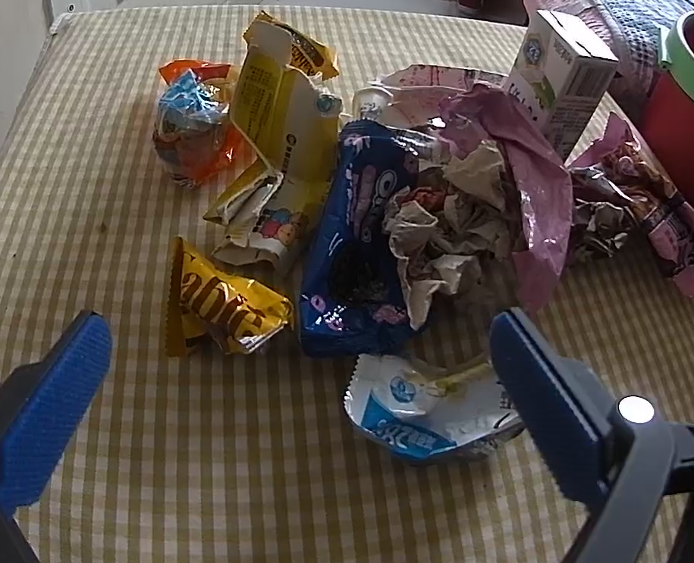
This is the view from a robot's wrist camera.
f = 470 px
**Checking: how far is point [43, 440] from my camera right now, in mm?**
Around 72 millimeters

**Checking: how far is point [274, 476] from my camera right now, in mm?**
Around 187 millimeters

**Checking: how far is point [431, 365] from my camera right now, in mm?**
Around 226 millimeters

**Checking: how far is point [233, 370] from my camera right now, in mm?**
Around 208 millimeters

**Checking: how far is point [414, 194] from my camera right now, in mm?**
Around 226 millimeters

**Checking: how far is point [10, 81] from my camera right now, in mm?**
Around 489 millimeters

